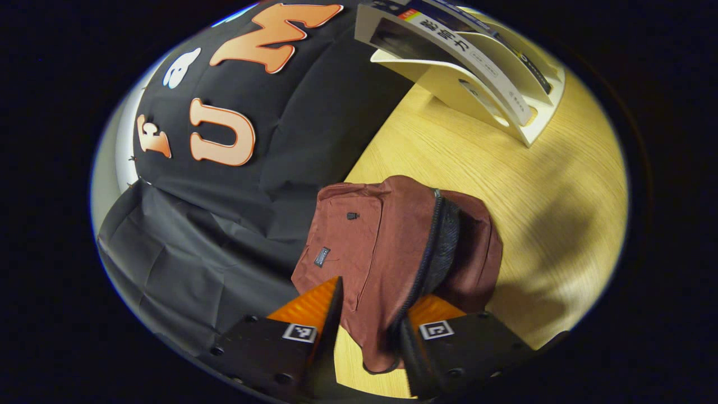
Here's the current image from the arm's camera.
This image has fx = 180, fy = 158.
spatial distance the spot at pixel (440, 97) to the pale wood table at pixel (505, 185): 22.9 centimeters.
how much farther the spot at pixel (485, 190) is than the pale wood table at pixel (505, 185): 2.6 centimeters.
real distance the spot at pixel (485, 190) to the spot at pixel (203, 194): 102.3 centimeters.
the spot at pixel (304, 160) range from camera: 62.7 centimeters.
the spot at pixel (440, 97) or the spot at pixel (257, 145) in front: The spot at pixel (440, 97).
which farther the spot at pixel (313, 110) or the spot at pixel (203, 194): The spot at pixel (203, 194).
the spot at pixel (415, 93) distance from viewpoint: 43.8 centimeters.
